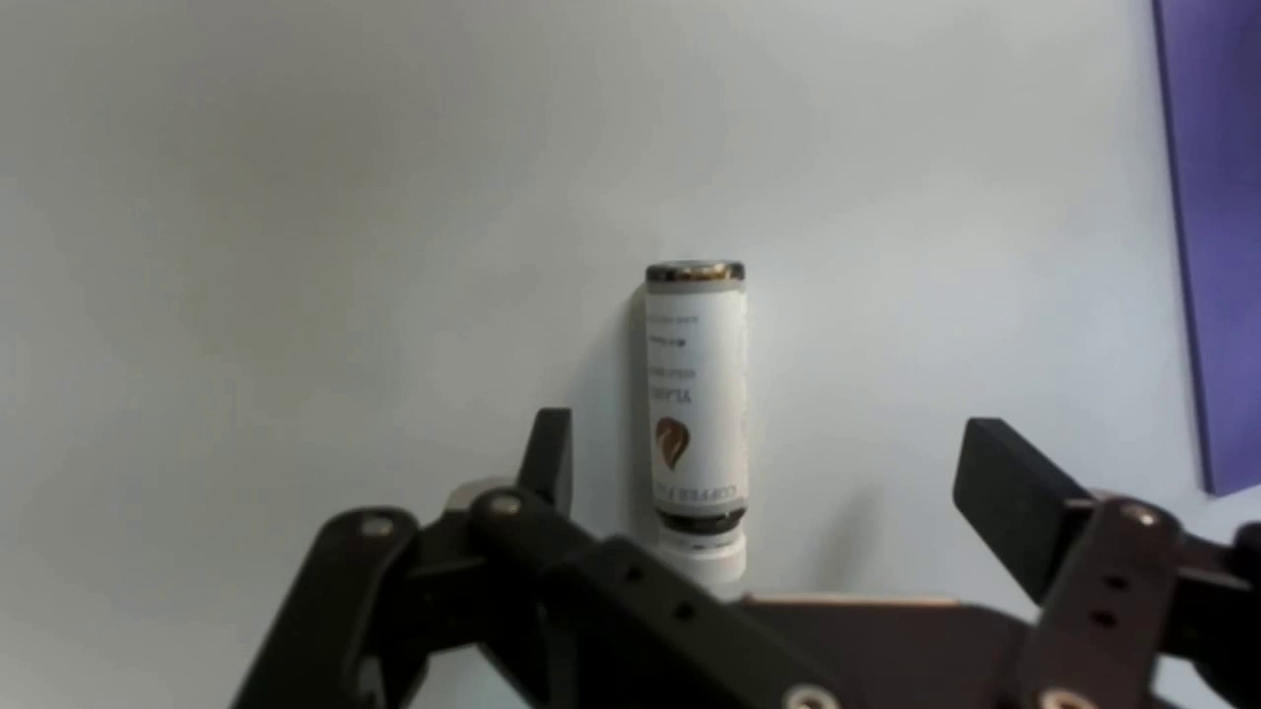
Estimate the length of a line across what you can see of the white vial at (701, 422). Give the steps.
Physical size ≈ 2.2 cm
Edge pixels: (649, 423), (745, 422)
Apparent size = √((745 - 649)² + (423 - 422)²) = 96 px
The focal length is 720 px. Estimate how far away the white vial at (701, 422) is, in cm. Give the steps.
Depth = focal length × physical size / apparent size = 720 × 2.2 / 96 = 16.5 cm
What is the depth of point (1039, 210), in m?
0.191
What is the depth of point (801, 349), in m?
0.190
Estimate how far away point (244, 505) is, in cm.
17.9
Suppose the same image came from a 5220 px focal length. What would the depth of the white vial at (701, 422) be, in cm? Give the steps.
Depth = focal length × physical size / apparent size = 5220 × 2.2 / 96 = 119.6 cm
